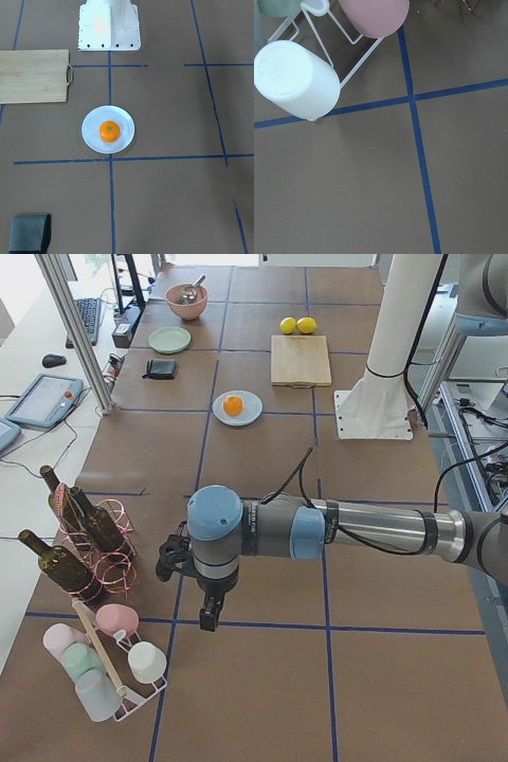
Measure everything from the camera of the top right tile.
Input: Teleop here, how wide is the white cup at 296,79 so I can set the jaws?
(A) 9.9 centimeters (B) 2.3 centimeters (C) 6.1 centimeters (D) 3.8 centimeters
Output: C
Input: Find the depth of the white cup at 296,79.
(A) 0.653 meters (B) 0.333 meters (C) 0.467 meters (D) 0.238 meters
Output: D
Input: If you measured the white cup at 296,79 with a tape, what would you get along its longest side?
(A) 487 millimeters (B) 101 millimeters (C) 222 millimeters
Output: B
